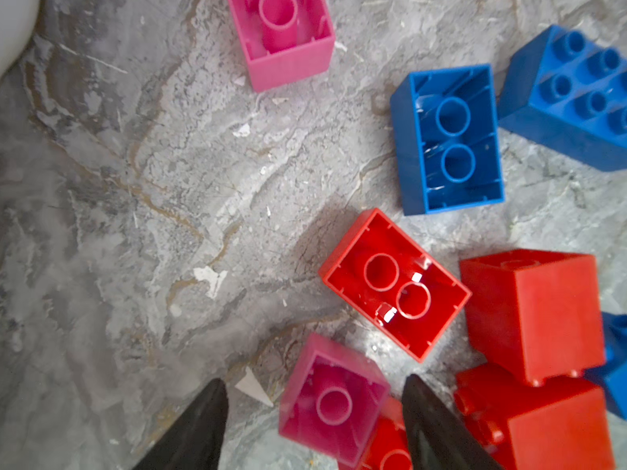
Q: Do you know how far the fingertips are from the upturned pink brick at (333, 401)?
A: 1.4 centimetres
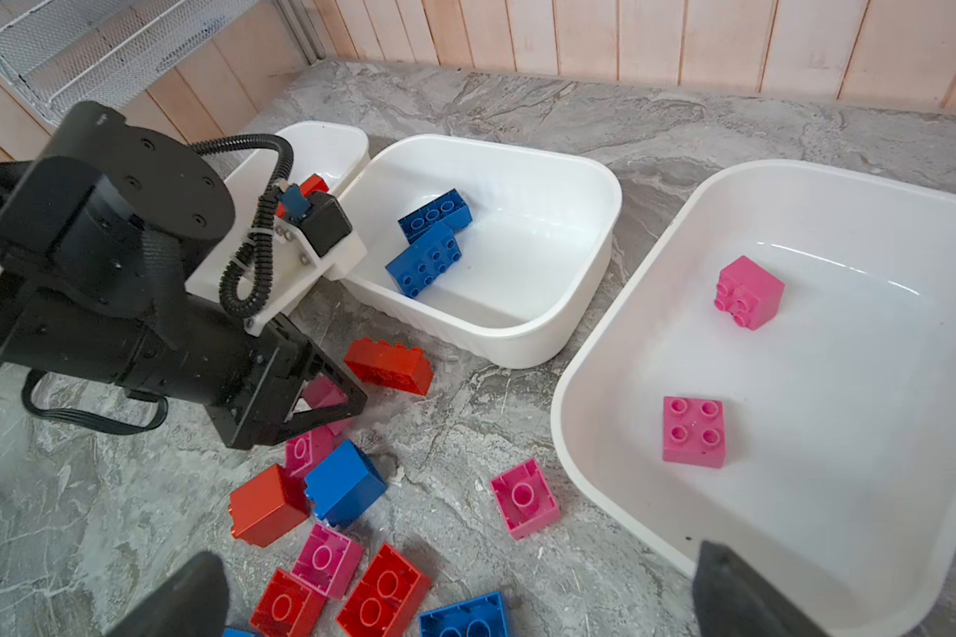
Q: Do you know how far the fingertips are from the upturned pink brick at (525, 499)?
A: 21.0 centimetres
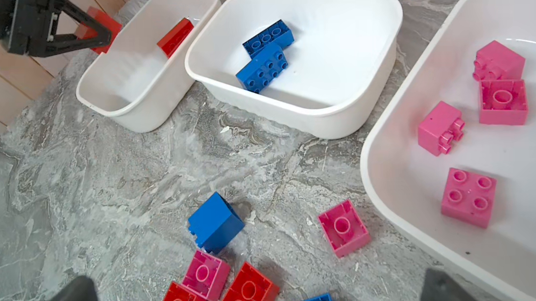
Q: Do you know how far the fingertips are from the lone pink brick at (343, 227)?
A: 21.2 centimetres
